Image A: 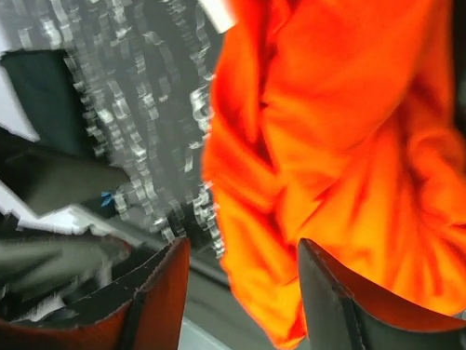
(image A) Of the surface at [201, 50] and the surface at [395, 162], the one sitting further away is the surface at [201, 50].
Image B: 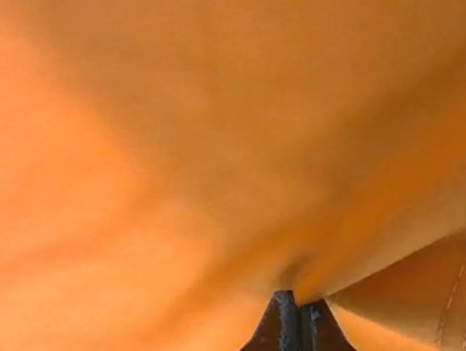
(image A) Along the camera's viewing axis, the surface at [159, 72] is 36.4 cm out.
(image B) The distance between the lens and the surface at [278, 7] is 11.8 cm.
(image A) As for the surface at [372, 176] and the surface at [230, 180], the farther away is the surface at [230, 180].
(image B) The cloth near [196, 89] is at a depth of 13.0 cm.
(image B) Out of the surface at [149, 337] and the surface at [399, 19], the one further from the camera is the surface at [149, 337].
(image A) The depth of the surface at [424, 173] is 18.0 cm.
